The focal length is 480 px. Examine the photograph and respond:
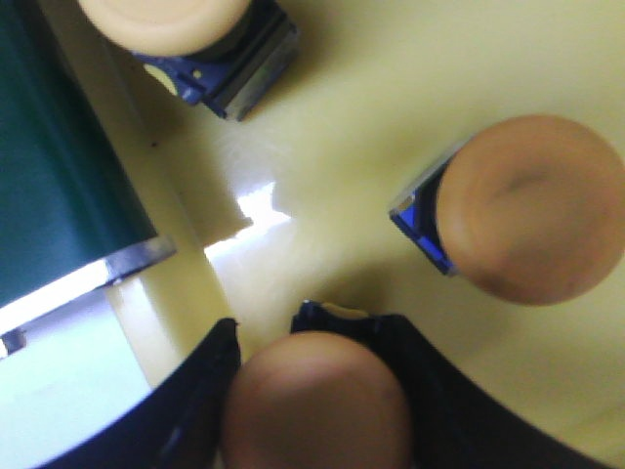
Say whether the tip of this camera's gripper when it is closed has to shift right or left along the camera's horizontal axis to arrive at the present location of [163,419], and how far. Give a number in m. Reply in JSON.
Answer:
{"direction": "left", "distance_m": 0.025}

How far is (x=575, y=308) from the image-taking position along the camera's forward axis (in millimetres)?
170

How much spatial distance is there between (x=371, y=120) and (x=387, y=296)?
0.063 m

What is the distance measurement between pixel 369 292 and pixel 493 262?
0.268ft

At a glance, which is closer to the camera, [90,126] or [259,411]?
[259,411]

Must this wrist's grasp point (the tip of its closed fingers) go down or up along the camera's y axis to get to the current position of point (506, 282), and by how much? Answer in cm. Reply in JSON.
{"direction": "up", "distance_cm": 2.0}

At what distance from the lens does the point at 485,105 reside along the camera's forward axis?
17.0 cm

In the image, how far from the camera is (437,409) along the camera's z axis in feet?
0.246

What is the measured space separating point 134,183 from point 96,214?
0.062 feet

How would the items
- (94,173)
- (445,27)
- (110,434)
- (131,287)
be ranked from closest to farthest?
1. (110,434)
2. (94,173)
3. (131,287)
4. (445,27)

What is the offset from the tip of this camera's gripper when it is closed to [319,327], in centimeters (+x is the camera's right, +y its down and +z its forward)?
(0.0, -0.7, 0.0)

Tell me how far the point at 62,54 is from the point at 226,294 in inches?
3.69

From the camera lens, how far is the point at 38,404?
0.600ft

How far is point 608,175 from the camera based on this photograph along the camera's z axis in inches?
3.67

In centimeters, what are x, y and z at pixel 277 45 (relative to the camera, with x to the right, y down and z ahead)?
(-0.9, -5.4, 14.5)

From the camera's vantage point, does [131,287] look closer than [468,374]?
Yes

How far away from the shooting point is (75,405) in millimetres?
182

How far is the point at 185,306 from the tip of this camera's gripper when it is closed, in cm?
6.0

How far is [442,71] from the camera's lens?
6.71 inches

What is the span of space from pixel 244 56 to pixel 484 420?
0.107m

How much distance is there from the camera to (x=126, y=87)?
0.573ft

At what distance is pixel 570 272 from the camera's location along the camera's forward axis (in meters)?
0.094

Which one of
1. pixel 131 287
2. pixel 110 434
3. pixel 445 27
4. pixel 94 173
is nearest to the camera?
pixel 110 434

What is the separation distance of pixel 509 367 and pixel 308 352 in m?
0.111

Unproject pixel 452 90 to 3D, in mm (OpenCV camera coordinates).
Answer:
(51, -47, 171)

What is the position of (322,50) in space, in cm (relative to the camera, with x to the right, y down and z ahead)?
(0.5, -6.2, 17.2)

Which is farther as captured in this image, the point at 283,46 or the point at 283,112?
the point at 283,112
